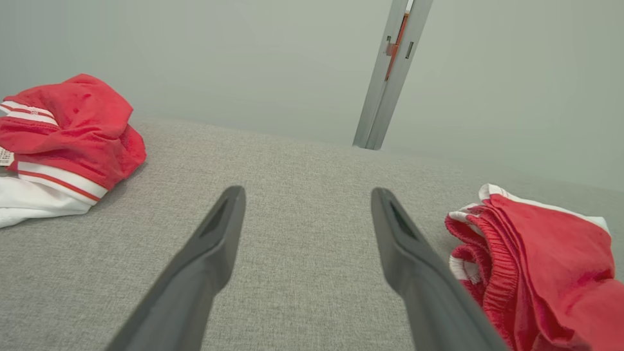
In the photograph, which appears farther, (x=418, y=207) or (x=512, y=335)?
(x=418, y=207)

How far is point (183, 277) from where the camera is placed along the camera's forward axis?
0.225 ft

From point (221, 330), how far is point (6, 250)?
0.169 meters

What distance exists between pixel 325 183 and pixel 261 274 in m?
0.148

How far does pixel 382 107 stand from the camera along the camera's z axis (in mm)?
758

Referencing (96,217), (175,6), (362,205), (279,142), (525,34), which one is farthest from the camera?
(525,34)

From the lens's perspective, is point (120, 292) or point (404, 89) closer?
point (120, 292)

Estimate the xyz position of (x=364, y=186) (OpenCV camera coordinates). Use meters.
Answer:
(0.061, 0.012, 0.366)

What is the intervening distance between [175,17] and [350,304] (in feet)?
2.186

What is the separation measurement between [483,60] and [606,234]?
543 millimetres

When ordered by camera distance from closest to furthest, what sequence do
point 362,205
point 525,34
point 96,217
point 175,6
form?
1. point 96,217
2. point 362,205
3. point 175,6
4. point 525,34

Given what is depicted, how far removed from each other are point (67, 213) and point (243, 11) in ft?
1.788

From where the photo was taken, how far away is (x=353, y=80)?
72.0cm

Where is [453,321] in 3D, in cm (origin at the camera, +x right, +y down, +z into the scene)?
(2.8, 2.9, 6.3)

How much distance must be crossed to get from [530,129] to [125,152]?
2.909 ft

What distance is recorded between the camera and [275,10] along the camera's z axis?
64.0cm

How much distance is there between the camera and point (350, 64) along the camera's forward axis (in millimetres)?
702

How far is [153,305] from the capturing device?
0.062 metres

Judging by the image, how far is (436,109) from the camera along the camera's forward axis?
0.764 m

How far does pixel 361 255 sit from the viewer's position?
0.268 metres

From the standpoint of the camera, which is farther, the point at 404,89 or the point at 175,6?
the point at 404,89

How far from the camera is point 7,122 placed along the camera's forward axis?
24.6 cm

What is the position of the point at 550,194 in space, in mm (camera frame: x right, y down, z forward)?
(348, 28, 464)
